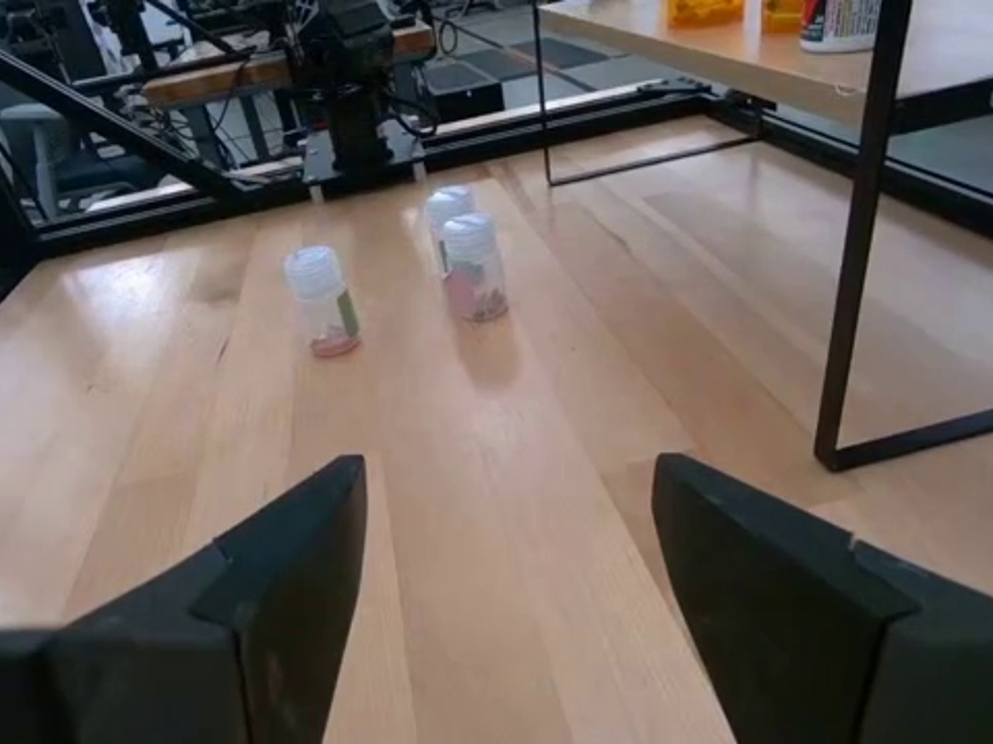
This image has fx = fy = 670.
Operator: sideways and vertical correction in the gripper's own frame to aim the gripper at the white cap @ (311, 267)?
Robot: left: 9.7 cm; down: 2.6 cm
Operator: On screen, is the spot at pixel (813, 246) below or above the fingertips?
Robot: above
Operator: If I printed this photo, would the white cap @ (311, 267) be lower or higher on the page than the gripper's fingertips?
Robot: higher
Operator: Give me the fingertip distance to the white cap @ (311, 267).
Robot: 31.1 cm
